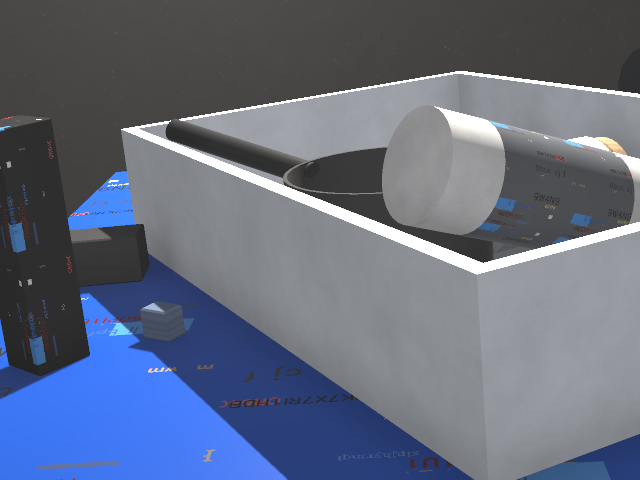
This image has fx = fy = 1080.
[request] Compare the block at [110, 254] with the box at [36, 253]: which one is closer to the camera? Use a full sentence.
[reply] Between the block at [110, 254] and the box at [36, 253], the one that comes first in depth is the box.
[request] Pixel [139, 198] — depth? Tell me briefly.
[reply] Measured from the camera, pixel [139, 198] is 104.6 cm away.
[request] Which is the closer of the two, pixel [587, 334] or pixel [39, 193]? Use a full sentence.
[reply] Comparing pixel [587, 334] and pixel [39, 193], the smaller distance from the camera belongs to pixel [587, 334].
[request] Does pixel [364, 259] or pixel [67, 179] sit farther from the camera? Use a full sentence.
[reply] Checking pixel [364, 259] against pixel [67, 179], the farther from the camera turns out to be pixel [67, 179].
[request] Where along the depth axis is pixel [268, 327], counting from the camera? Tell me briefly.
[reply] The z-distance from the camera to pixel [268, 327] is 80.7 cm.
